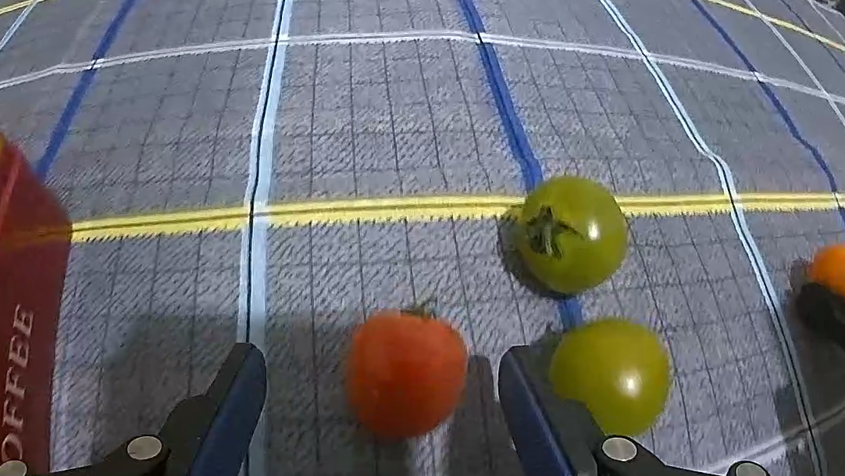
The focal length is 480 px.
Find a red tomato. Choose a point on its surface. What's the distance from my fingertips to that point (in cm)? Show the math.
Where the fingertips would meet: pixel (379, 351), depth ≈ 13.1 cm
Red tomato: pixel (405, 372), depth ≈ 11.1 cm
Forward = object depth - fingertip depth = 11.1 - 13.1 = -2.0 cm
Right of the fingertips ≈ 0.6 cm
Down from the fingertips ≈ 0.0 cm
Distance = sqrt(forward^2 + right^2 + down^2) = sqrt((-2.0)^2 + 0.6^2 + 0.0^2) = 2.1 cm
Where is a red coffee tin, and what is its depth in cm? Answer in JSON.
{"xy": [4, 324], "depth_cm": 10.6}
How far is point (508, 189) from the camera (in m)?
0.176
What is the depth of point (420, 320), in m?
0.120
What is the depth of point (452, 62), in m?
0.218
